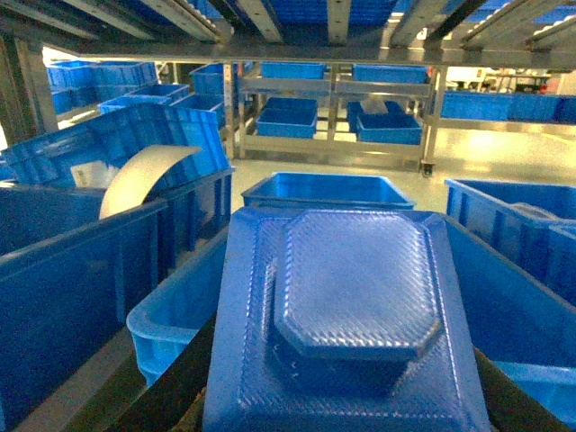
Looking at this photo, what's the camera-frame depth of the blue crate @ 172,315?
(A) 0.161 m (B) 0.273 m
B
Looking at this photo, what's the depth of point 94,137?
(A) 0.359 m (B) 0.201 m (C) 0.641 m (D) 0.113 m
C
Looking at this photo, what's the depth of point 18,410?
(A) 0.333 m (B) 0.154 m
A
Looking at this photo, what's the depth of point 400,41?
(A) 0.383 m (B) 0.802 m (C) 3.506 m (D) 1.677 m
B
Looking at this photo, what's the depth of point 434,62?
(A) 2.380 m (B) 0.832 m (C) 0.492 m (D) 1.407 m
B
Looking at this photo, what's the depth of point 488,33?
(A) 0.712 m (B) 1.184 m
A
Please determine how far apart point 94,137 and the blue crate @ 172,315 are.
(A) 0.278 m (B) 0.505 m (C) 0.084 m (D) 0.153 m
B
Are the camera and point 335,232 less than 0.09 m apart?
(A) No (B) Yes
B
